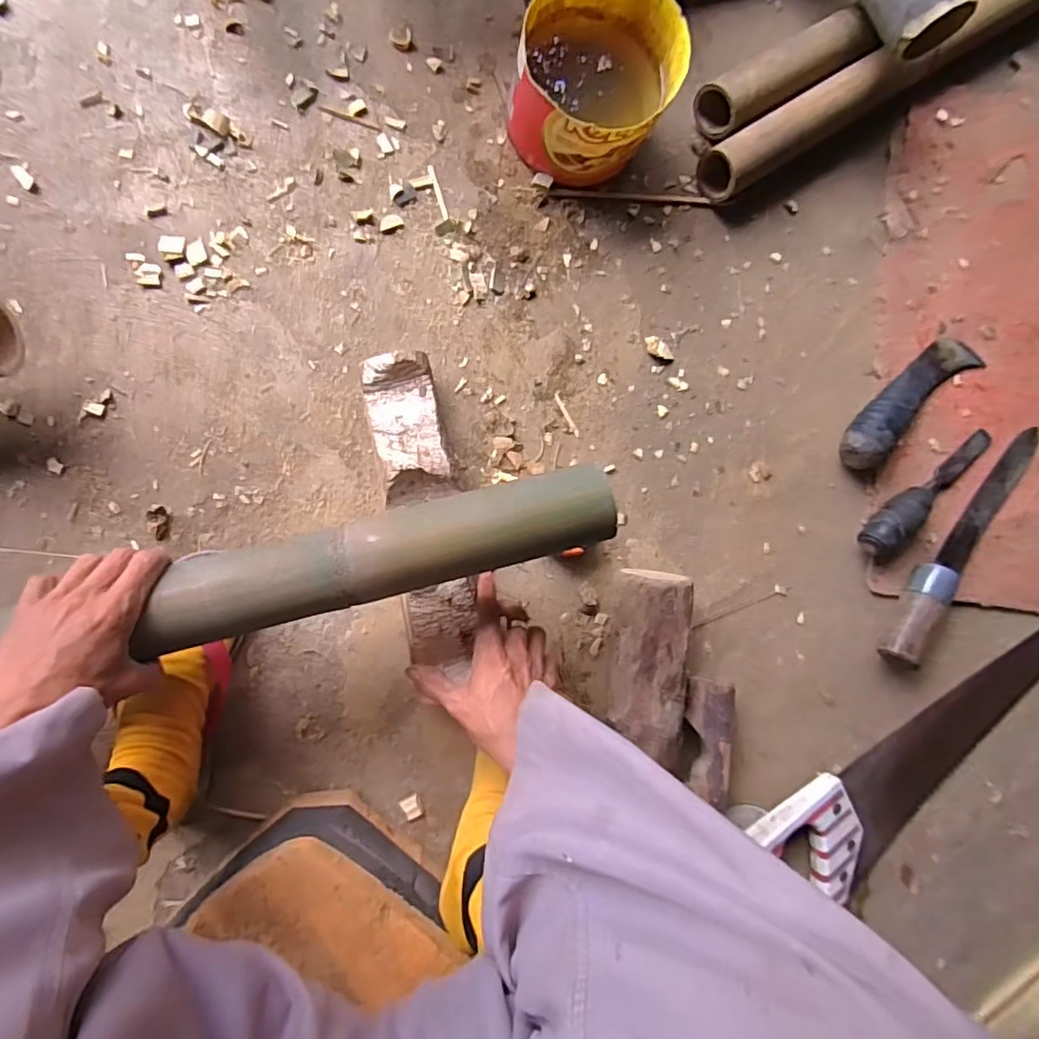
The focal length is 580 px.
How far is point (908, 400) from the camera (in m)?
0.596
